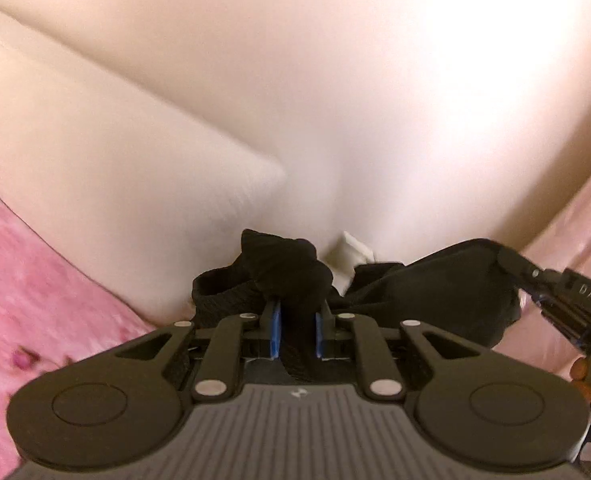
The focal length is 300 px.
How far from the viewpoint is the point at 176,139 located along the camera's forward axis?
39.1 cm

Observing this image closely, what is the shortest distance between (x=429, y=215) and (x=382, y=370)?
0.57 metres

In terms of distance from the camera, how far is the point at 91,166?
0.35 m

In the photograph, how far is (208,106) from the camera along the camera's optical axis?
444 millimetres

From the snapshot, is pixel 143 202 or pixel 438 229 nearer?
pixel 143 202

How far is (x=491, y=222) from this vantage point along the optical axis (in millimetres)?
586

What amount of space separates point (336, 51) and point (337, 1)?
0.09 metres

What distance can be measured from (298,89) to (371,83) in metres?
0.12

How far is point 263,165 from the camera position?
18.44 inches

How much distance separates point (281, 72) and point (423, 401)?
1.555ft

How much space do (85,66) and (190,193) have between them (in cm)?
29.9

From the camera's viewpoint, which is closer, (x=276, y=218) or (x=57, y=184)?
(x=57, y=184)

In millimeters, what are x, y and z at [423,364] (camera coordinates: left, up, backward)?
(-35, -34, -71)

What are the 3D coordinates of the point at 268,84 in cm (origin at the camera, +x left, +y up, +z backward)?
(4.4, 24.6, -42.9)

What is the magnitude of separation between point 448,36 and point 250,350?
537mm

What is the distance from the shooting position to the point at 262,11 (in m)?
0.36

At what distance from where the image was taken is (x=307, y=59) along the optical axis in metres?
0.41

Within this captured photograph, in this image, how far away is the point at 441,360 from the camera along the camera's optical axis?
0.07m

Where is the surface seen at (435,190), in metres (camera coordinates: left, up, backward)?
(-0.278, 0.096, -0.544)

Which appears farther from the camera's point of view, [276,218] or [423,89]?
[276,218]

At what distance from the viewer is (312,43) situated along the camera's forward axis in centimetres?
39.1
